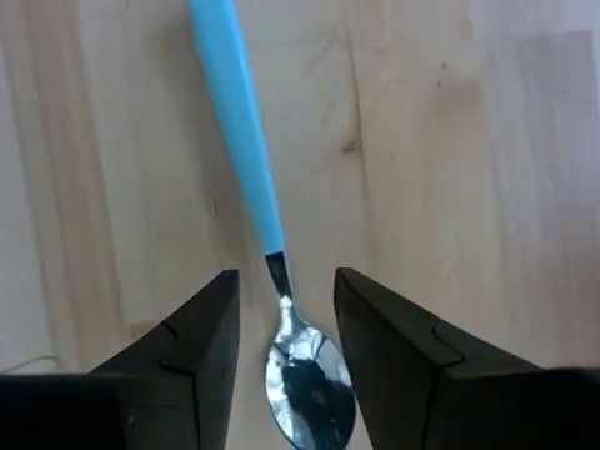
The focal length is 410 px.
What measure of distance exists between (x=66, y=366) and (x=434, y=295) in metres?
0.133

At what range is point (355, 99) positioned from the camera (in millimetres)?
145

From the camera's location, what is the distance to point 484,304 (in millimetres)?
156

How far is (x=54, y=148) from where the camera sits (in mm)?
130

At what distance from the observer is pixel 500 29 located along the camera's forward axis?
15.2 cm

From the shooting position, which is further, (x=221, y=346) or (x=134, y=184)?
(x=134, y=184)

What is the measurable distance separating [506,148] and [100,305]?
0.155 meters

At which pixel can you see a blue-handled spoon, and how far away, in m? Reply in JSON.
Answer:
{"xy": [234, 119], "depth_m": 0.131}

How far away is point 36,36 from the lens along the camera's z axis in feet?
0.417

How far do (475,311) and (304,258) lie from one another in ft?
0.218

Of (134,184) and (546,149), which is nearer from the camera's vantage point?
(134,184)

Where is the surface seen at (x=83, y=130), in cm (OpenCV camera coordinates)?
(-7.4, -3.2, 13.1)

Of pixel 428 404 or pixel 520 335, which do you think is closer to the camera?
pixel 428 404

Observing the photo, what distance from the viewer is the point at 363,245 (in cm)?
14.8

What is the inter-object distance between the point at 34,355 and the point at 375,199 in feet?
0.431

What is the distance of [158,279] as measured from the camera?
137 mm

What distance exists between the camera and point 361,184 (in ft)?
0.482

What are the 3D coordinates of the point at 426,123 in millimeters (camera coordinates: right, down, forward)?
(45, -36, 150)
